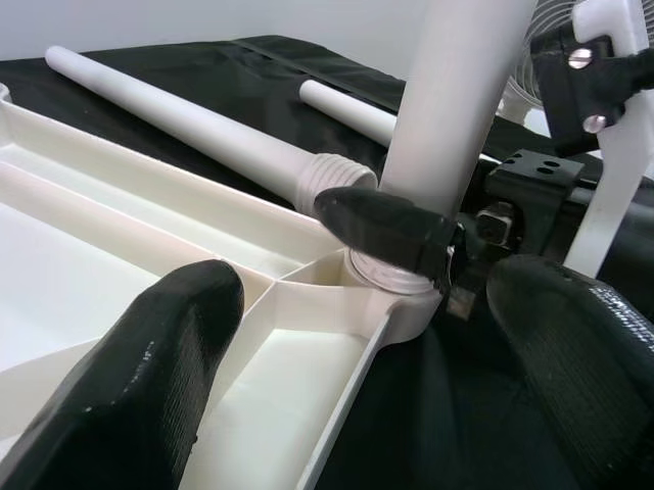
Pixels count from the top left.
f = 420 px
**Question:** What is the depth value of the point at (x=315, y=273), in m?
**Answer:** 0.19 metres.

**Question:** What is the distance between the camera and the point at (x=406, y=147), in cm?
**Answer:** 15 centimetres.

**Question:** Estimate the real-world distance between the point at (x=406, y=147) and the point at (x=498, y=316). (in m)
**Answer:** 0.08 metres.

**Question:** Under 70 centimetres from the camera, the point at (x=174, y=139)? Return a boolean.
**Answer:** True

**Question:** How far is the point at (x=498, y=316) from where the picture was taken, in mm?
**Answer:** 98 millimetres.

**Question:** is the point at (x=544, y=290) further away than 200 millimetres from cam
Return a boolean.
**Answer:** False

